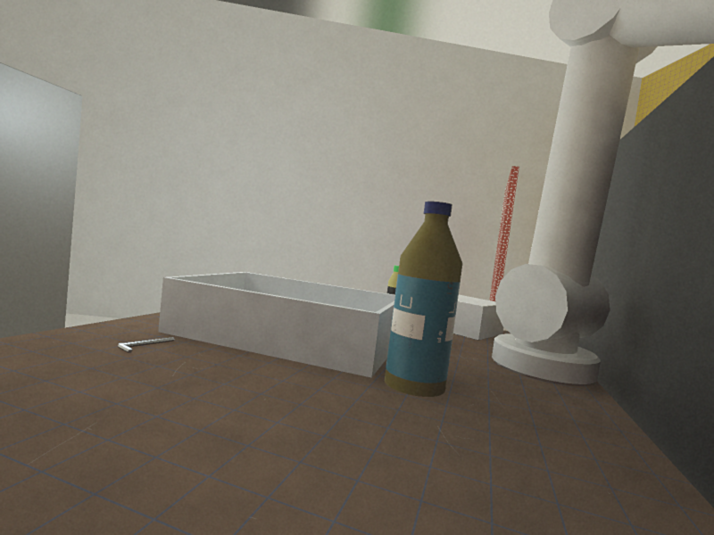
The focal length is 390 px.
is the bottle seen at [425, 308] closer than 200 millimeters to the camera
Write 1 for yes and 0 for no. 0
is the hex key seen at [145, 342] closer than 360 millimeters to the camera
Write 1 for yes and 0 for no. 0
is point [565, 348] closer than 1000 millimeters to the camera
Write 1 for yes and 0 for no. 1
